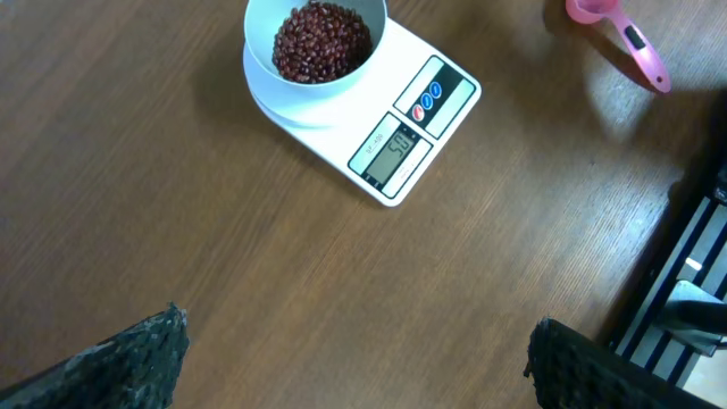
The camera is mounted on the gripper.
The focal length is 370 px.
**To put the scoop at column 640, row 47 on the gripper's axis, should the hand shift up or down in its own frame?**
Up.

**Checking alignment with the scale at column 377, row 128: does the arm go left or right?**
Right.

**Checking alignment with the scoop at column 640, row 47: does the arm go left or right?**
Right.

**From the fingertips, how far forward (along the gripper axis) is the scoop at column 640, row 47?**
12 in.

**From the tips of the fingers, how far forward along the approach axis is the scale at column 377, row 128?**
11 in.

